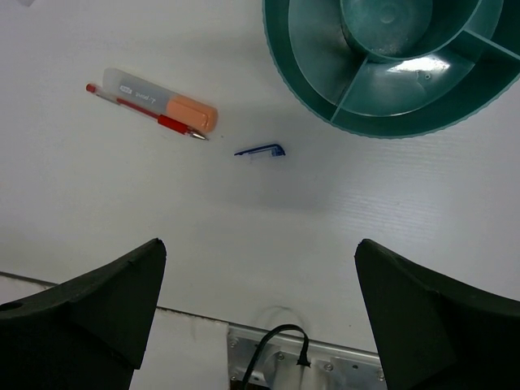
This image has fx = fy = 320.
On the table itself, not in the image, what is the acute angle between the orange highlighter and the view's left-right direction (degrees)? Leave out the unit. 18
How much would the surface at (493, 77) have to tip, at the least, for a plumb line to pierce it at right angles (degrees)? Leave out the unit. 88
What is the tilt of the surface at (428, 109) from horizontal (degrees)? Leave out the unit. 86
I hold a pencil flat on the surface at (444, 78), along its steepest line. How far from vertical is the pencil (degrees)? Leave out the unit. 80
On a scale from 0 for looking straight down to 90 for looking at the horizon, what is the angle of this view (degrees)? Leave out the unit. 26
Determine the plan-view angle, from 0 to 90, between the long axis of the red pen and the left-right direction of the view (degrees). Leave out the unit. 20
